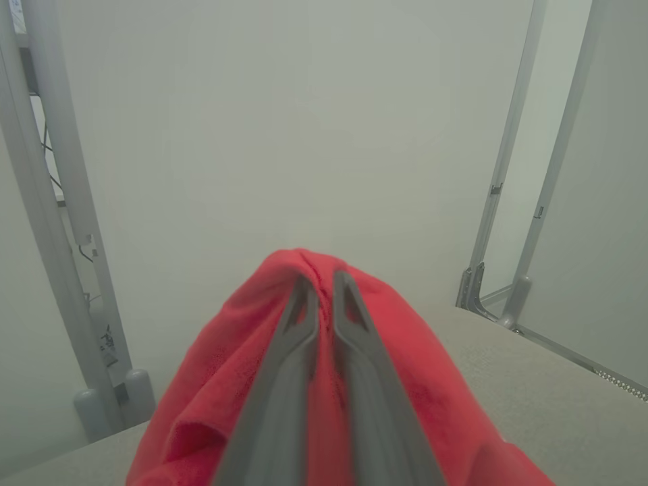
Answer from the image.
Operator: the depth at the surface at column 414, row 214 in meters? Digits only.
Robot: 0.829
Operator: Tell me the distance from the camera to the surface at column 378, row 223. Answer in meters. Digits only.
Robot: 0.774
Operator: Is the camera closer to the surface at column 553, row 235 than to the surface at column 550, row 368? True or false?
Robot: false
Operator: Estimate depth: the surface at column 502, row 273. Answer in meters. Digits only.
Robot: 1.071
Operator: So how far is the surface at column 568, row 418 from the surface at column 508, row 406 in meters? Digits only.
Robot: 0.066
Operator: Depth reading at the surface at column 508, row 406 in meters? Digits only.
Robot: 0.387
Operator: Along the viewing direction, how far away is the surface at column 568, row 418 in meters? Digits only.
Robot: 0.372
